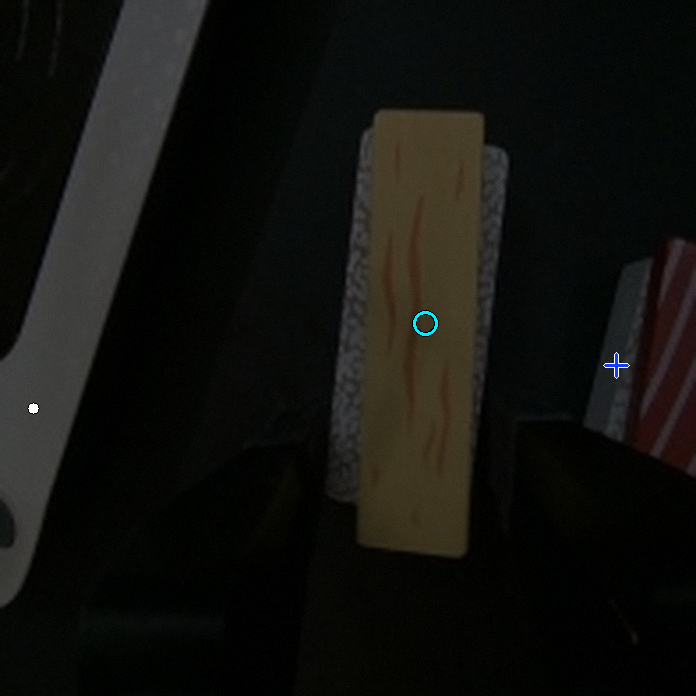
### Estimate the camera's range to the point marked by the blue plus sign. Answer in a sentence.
The distance from the camera to the point marked by the blue plus sign is 13.3 cm.

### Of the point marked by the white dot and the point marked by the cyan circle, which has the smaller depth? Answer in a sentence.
Comparing the point marked by the white dot and the point marked by the cyan circle, the smaller distance from the camera belongs to the point marked by the cyan circle.

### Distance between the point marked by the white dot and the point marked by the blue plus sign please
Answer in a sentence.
distance from the point marked by the white dot to the point marked by the blue plus sign is roughly 15.2 cm

